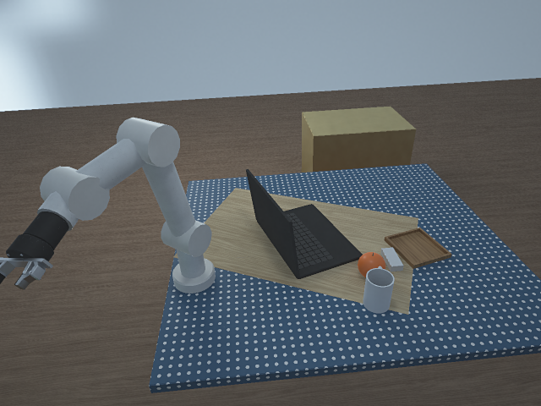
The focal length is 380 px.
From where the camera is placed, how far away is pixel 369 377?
66.80 inches

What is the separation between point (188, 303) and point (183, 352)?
0.149 meters

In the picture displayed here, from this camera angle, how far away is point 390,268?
1065 millimetres

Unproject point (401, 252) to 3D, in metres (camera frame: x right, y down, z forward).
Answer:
(0.383, 0.144, 1.114)

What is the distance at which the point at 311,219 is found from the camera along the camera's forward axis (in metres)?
1.275

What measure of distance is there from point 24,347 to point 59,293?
361 millimetres

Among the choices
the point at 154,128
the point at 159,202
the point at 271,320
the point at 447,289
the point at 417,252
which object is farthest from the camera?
the point at 417,252

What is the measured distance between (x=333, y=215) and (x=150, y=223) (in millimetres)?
1827

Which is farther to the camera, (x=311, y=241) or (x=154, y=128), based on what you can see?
(x=311, y=241)

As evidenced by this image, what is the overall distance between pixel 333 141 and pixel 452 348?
6.305 feet

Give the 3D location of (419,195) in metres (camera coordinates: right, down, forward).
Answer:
(0.546, -0.026, 1.399)

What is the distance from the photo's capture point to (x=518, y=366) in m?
1.715

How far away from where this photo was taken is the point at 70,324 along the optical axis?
2.014 metres

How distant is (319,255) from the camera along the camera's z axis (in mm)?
1115

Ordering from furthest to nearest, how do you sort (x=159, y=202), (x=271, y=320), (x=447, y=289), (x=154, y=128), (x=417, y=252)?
(x=417, y=252) → (x=447, y=289) → (x=271, y=320) → (x=159, y=202) → (x=154, y=128)

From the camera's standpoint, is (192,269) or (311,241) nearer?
(192,269)

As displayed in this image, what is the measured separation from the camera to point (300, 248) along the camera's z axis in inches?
45.18

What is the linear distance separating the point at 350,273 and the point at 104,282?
1735 mm

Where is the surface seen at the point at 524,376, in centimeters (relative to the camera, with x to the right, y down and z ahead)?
(111.1, 76.0, 167.3)

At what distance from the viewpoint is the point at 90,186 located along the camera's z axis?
73.0 centimetres

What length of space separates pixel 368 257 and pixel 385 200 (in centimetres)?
42.4

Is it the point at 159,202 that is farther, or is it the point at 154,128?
the point at 159,202

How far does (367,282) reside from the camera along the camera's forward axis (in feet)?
3.024
